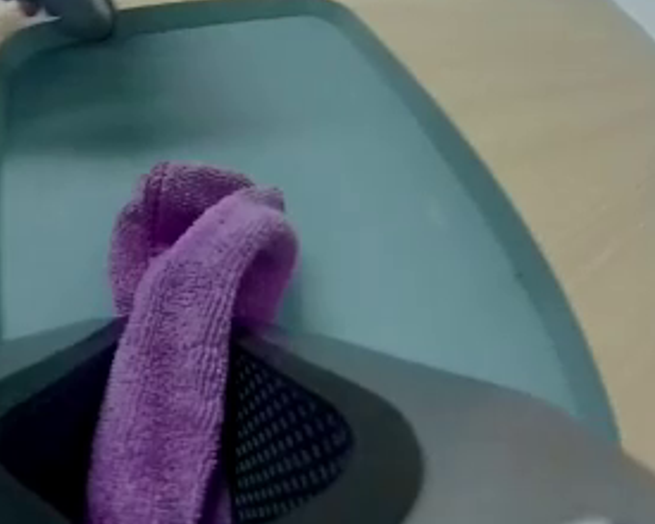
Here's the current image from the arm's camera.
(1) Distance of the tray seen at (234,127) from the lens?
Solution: 16.5 cm
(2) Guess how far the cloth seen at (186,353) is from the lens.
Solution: 8.3 cm
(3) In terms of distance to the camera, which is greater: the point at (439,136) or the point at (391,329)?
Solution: the point at (439,136)
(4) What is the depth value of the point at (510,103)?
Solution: 25.1 cm
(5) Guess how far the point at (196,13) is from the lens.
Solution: 17.4 cm
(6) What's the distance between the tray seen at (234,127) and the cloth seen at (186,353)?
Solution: 12.1 cm
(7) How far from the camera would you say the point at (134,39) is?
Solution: 16.2 cm
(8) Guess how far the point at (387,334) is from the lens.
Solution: 15.7 cm
